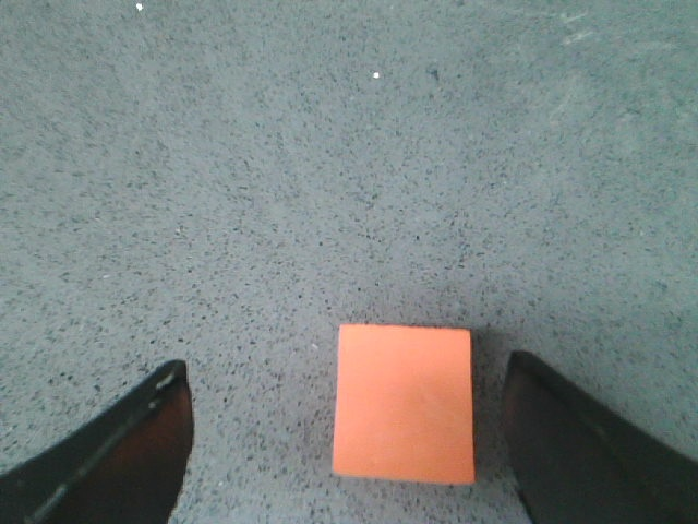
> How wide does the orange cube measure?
5.7cm
